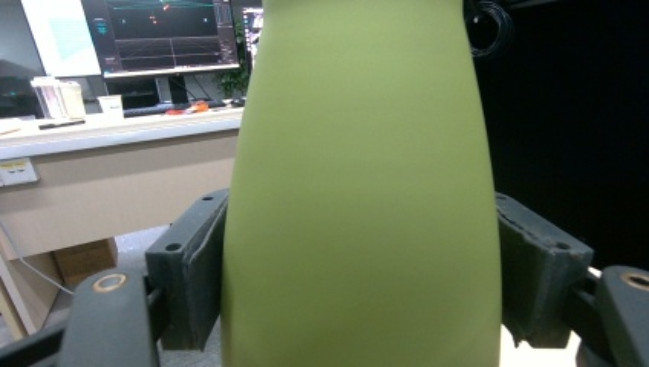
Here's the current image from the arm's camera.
How far are the bottle near (x=360, y=175) and pixel (x=77, y=274) from each other?
Answer: Somewhere around 1910 mm.
Is it the bottle near (x=360, y=175) or pixel (x=138, y=219) that's closer to the camera?
Answer: The bottle near (x=360, y=175) is nearer.
Okay, pixel (x=545, y=277) versus pixel (x=583, y=219): which one's closer to the camera?
Answer: Pixel (x=545, y=277) is nearer the lens.
Between pixel (x=77, y=274) and pixel (x=176, y=300), which is nearer the lens?
Answer: Should be pixel (x=176, y=300).
what depth is pixel (x=550, y=260) at
Answer: I'd say 68 mm.
Estimate the distance that separates pixel (x=583, y=219) and pixel (x=138, y=279).
Answer: Around 1263 mm, point to point.
What's the depth of pixel (x=138, y=279) in this frame?
Answer: Around 64 mm.
